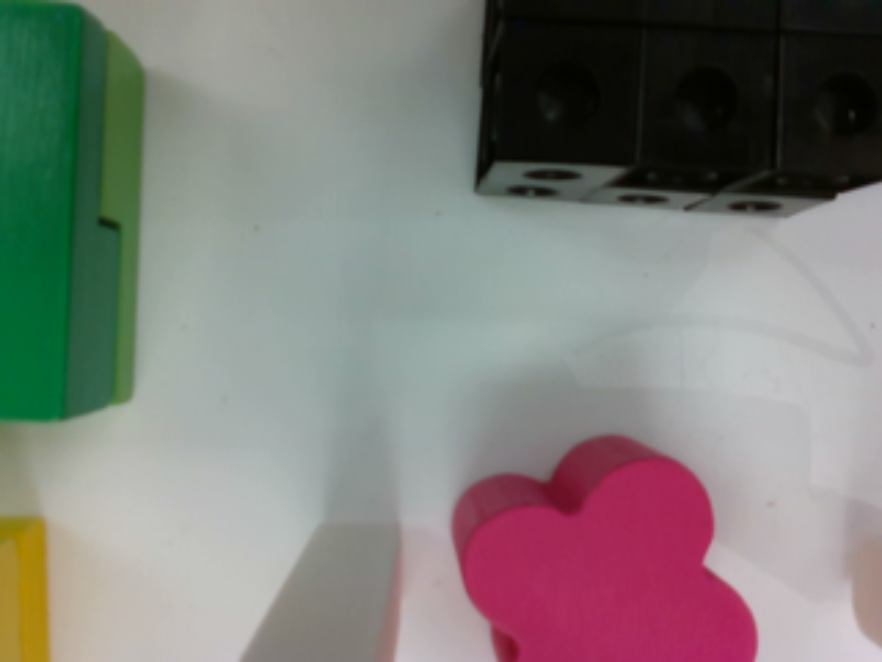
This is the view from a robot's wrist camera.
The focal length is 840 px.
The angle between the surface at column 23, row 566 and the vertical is 1°.
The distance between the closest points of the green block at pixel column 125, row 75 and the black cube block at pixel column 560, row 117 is 2.3 in.
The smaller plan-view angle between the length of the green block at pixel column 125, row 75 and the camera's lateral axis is 87°.
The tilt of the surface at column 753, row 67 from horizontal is 1°.
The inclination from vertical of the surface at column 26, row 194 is 89°.
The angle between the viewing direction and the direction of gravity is 3°.
